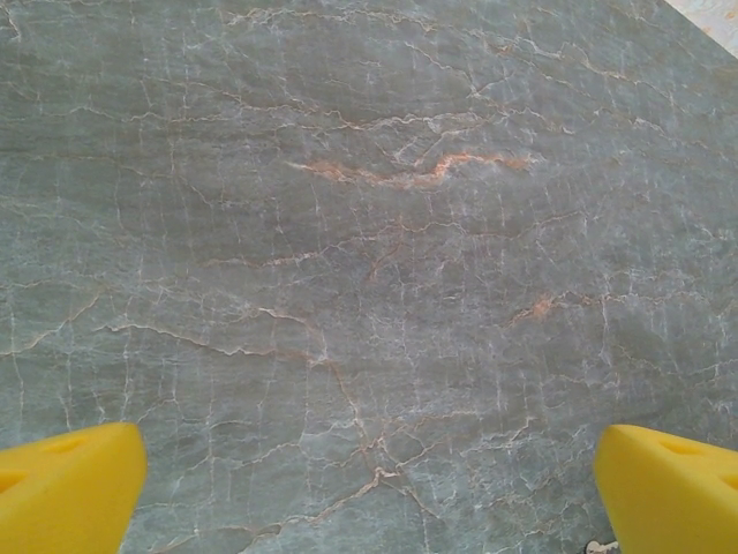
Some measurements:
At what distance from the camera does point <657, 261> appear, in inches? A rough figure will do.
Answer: approx. 14 inches
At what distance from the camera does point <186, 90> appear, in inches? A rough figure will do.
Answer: approx. 9 inches
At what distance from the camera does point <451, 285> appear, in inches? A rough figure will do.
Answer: approx. 11 inches
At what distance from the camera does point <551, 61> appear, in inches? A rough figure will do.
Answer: approx. 14 inches
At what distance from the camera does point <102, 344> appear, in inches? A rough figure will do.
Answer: approx. 7 inches
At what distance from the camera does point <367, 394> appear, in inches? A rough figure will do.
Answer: approx. 9 inches
